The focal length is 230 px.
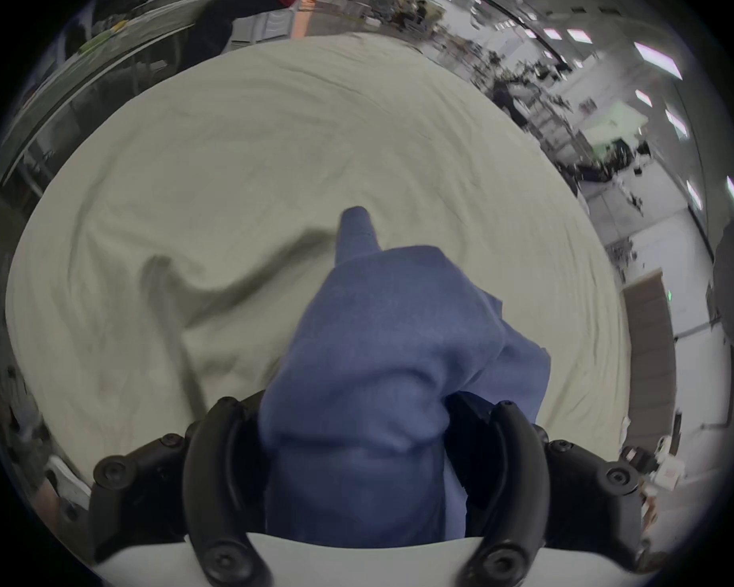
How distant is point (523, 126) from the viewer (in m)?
2.33

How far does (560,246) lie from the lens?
0.974 ft

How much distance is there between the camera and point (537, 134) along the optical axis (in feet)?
8.10

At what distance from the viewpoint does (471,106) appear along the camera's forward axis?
0.37m

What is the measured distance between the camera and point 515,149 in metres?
0.38

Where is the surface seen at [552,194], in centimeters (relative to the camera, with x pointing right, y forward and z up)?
(45.8, 40.0, 24.4)

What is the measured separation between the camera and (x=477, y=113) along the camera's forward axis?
1.187 feet

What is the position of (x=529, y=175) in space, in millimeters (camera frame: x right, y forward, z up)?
(338, 350, 248)

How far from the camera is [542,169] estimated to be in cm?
45.5

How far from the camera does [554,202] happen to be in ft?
1.26

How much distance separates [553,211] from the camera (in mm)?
345
